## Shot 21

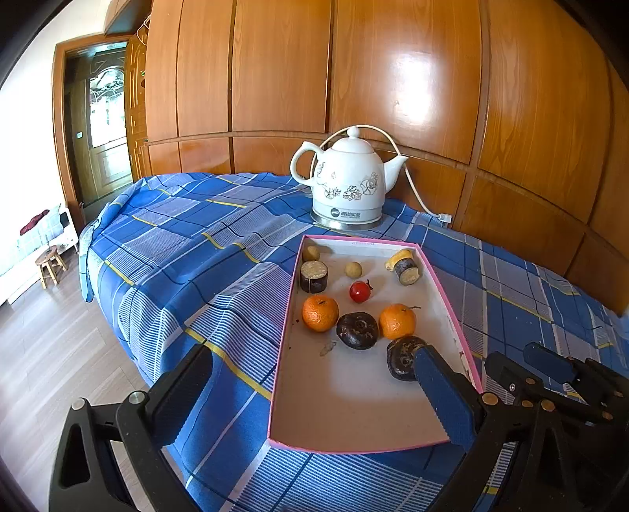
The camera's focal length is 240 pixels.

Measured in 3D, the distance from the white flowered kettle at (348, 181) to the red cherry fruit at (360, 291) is 22.6 centimetres.
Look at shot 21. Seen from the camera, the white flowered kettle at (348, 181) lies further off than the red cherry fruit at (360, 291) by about 12.4 centimetres.
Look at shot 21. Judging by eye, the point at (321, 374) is 21.8 centimetres from the camera.
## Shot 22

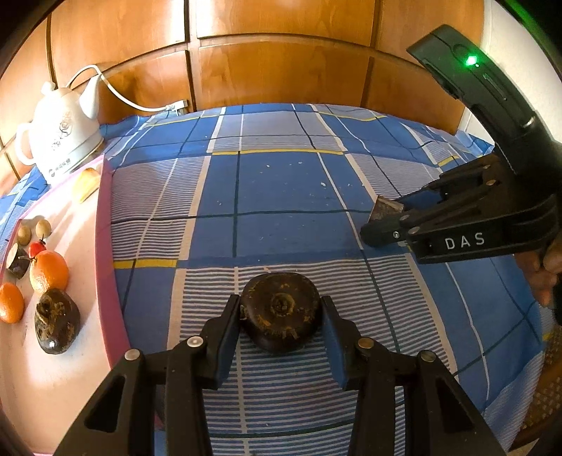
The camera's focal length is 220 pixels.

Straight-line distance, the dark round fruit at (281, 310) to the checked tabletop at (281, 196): 11.9 centimetres.
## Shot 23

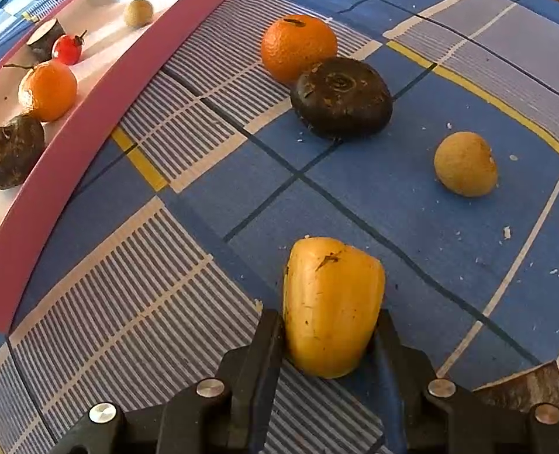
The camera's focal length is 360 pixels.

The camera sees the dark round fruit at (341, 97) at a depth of 14.7 centimetres.
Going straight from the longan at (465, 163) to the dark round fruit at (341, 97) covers 6.0 centimetres.
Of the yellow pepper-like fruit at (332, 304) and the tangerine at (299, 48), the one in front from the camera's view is the yellow pepper-like fruit.
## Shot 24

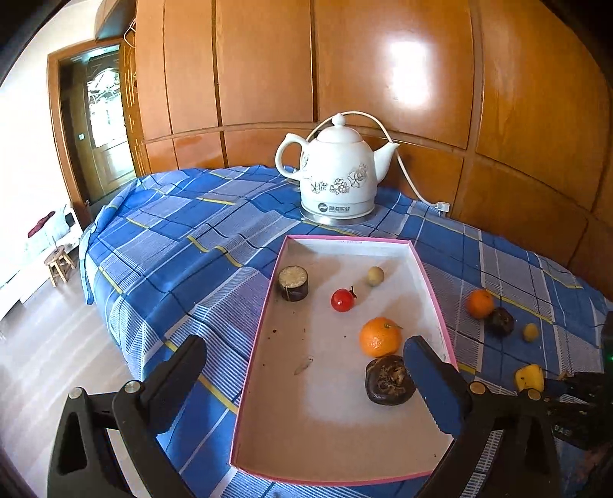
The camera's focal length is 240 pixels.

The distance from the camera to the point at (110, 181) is 280.1 centimetres.
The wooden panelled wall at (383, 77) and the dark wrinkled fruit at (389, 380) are 56.7 centimetres apart.
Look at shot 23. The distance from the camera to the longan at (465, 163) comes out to 12.8 centimetres.
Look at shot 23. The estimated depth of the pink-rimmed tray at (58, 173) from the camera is 15.0 centimetres.
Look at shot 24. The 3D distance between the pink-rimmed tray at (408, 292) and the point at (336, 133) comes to 29.4 centimetres.
